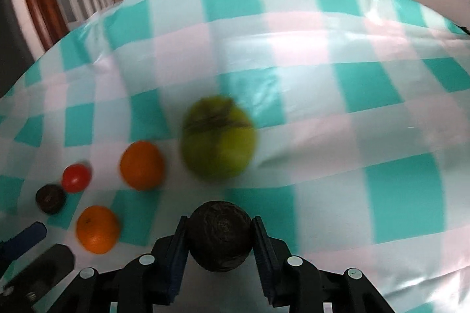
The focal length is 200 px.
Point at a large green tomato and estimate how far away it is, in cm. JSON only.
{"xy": [218, 142], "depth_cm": 12.9}
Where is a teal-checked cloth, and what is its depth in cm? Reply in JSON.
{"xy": [359, 88], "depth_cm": 13.5}
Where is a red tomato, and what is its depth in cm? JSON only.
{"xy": [75, 176], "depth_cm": 18.3}
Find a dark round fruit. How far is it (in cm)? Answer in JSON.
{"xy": [218, 228], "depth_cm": 10.3}
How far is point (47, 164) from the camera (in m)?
0.205
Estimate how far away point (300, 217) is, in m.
0.132
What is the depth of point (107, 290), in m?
0.062
